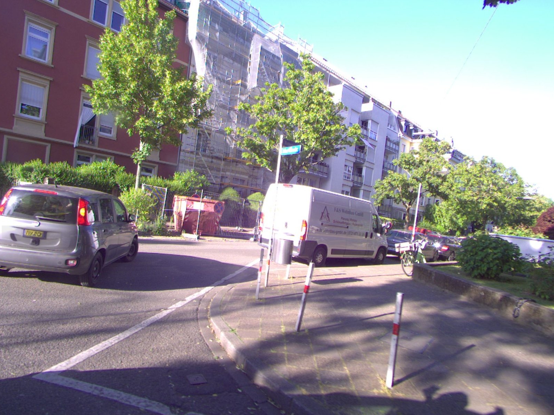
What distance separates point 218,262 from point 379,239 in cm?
689

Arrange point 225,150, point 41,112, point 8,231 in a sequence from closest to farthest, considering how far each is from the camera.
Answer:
point 8,231
point 41,112
point 225,150

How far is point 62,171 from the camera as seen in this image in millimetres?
16716

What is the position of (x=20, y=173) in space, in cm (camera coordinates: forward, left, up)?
(1651, 1274, 164)

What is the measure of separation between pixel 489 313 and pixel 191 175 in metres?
18.5

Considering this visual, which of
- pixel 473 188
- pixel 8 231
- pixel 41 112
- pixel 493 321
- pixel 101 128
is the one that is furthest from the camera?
pixel 473 188

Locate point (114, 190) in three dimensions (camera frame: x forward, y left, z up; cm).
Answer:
(1827, 887, 90)

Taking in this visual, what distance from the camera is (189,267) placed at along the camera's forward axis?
8401 mm

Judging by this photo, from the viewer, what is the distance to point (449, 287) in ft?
27.9

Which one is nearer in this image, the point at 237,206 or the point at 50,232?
the point at 50,232

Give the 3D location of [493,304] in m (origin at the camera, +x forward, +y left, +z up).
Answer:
(7.01, -4.35, -1.89)

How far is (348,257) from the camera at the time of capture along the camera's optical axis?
12182mm

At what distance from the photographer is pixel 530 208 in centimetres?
6576

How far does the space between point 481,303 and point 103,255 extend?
756 centimetres

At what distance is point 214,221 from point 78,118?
478 inches

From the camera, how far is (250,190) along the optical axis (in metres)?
29.3

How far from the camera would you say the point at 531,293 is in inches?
314

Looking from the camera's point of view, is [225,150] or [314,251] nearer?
[314,251]

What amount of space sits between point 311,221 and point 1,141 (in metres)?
18.3

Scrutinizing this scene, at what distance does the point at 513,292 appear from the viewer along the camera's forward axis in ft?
25.7

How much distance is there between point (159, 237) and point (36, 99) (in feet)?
42.1

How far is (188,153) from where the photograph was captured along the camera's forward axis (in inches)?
1022

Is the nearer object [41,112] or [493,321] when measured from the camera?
[493,321]
